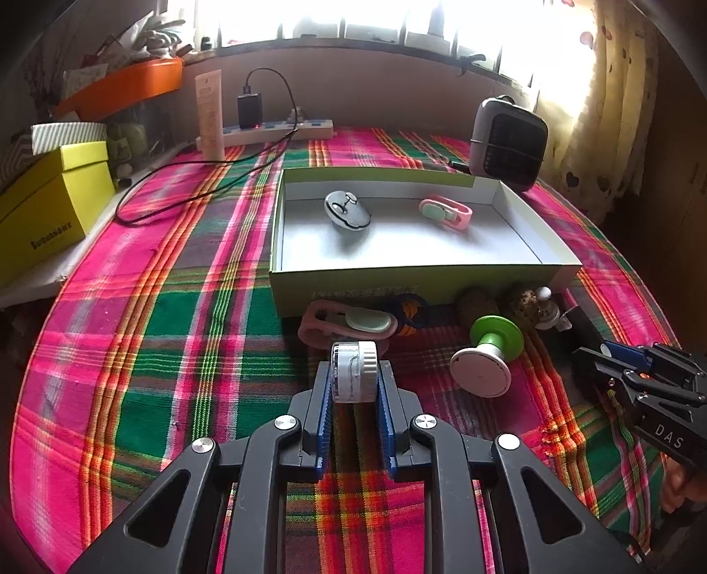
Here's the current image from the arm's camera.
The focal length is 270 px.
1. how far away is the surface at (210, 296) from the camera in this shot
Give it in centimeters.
16.4 cm.
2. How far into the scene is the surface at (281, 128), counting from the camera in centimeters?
39.1 cm.
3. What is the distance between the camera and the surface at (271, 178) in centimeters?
28.7 cm.
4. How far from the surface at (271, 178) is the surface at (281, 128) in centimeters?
18.8 cm.
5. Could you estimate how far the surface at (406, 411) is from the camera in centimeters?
8.2 cm.
